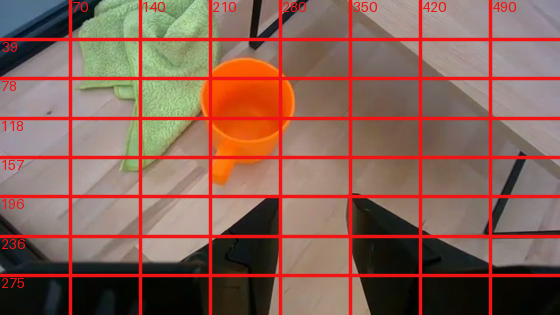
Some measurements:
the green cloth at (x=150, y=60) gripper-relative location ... 6 in to the left, then 2 in up, then 9 in forward
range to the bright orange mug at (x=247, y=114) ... 13 in
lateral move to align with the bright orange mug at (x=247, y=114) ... 2 in to the left
